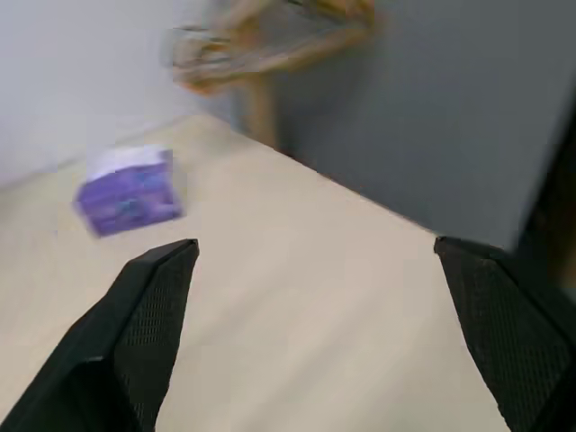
**Question:** distance camera the spot at column 165, row 324
[cm] Leave out the unit.
**Answer:** 7.8

**Question:** how about the small purple tissue packet at pixel column 129, row 193, is it farther than 60 cm from the camera
**Answer:** no

**Question:** Estimate how far from the lens the spot at column 523, row 276 is. [cm] Leave out the unit.
**Answer:** 7.2

